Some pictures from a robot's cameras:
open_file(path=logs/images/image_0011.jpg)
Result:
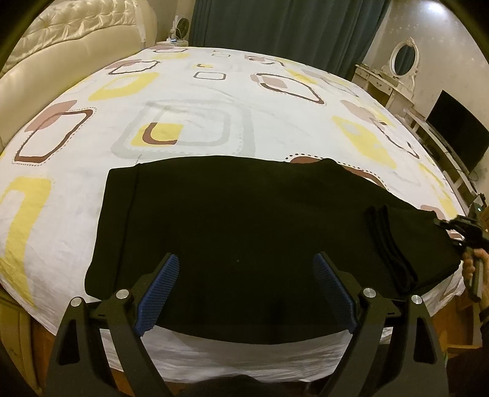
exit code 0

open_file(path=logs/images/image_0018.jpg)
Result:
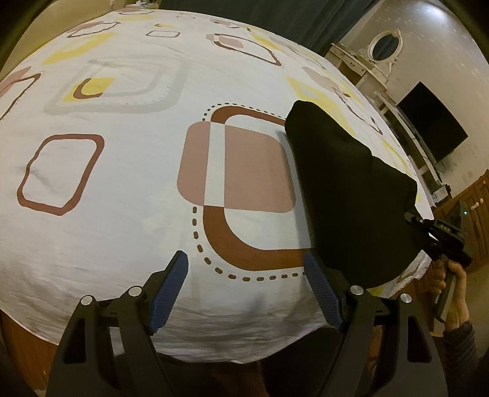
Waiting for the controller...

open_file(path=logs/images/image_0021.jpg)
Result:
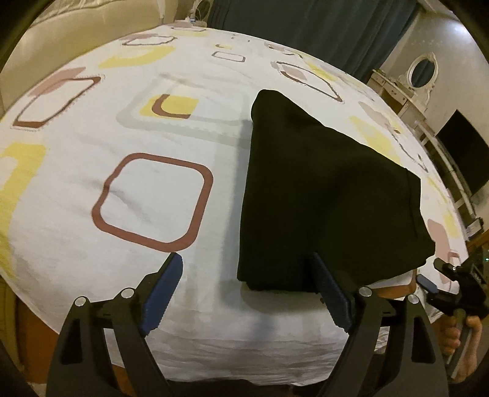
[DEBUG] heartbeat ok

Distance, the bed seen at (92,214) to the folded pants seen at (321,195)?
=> around 214 millimetres
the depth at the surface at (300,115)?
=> around 216 millimetres
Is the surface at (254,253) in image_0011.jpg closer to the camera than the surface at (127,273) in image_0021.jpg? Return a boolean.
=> false
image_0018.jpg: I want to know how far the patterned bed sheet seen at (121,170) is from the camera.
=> around 146 millimetres
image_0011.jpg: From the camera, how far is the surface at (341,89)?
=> around 852 millimetres
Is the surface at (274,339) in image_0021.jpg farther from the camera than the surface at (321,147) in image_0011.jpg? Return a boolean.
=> false
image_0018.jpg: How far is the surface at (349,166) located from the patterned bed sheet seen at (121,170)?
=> around 230 millimetres
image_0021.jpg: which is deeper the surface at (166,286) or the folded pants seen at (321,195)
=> the folded pants seen at (321,195)
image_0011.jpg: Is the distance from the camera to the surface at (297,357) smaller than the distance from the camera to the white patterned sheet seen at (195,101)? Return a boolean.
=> true
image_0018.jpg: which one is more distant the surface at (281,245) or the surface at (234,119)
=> the surface at (234,119)
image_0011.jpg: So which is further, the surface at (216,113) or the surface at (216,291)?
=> the surface at (216,113)
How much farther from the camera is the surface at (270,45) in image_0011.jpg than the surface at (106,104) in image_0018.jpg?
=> 1839 millimetres
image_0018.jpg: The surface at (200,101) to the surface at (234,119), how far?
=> around 60 millimetres
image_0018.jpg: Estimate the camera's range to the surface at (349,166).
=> around 179 millimetres
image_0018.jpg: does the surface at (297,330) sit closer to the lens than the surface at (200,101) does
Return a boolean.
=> true
